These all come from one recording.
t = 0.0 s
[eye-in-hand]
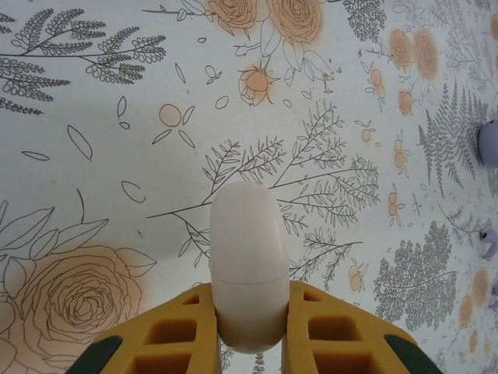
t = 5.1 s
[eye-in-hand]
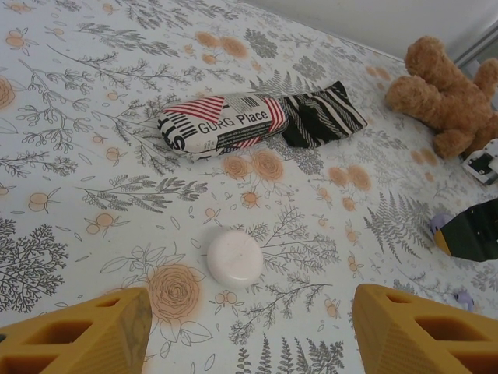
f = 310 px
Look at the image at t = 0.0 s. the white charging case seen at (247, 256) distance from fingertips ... 0.029 meters
